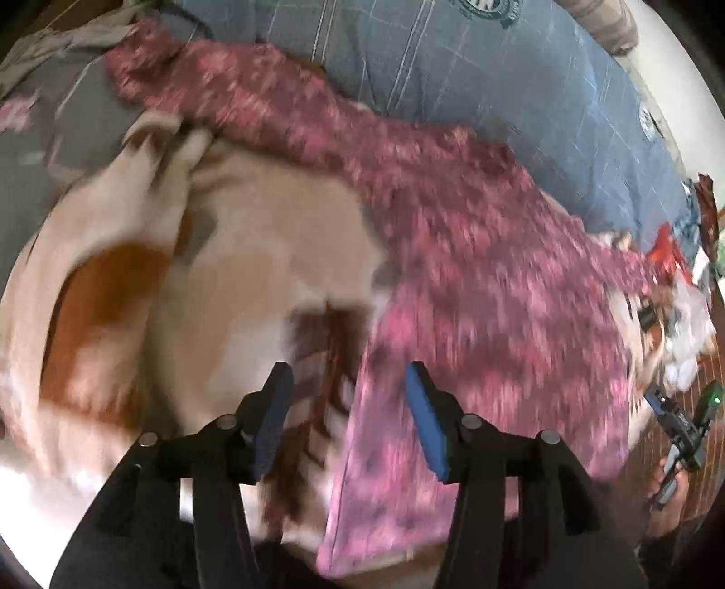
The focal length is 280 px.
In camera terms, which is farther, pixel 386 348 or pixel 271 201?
pixel 271 201

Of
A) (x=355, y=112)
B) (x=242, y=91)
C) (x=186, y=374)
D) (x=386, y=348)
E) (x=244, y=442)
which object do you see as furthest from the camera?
(x=355, y=112)

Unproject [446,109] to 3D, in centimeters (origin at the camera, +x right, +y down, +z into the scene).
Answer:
(15.3, -29.8, 35.5)

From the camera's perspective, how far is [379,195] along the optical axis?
0.23 m

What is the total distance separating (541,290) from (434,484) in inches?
9.09

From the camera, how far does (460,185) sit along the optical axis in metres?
0.31

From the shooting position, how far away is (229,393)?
146mm

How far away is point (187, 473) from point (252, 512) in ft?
0.30

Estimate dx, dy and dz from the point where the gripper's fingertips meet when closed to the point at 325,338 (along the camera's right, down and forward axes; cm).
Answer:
(-1.6, -0.9, 4.2)

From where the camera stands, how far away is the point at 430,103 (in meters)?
0.35

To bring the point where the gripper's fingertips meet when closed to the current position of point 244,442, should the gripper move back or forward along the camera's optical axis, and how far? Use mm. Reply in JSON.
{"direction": "back", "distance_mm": 60}

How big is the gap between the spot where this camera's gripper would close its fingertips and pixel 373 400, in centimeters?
4.7

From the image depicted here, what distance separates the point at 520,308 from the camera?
0.753 ft

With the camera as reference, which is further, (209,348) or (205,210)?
(205,210)

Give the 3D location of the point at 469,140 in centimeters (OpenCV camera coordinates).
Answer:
(18.7, -24.7, 36.2)

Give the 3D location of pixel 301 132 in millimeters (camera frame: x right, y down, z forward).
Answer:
(-46, -154, 227)

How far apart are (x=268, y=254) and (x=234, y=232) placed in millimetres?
33

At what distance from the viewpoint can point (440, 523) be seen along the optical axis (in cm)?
14.9

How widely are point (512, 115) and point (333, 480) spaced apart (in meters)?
0.55

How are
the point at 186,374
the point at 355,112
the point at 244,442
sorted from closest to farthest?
the point at 244,442
the point at 186,374
the point at 355,112

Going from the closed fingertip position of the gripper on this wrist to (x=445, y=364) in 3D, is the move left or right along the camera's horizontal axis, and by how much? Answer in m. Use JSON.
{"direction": "right", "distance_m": 0.066}

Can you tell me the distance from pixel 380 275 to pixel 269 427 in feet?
0.48

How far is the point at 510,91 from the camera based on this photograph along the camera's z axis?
12.54 inches

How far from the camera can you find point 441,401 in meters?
0.09

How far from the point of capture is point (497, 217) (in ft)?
1.00

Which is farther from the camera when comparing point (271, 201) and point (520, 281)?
point (520, 281)

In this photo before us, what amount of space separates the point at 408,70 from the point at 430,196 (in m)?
0.24
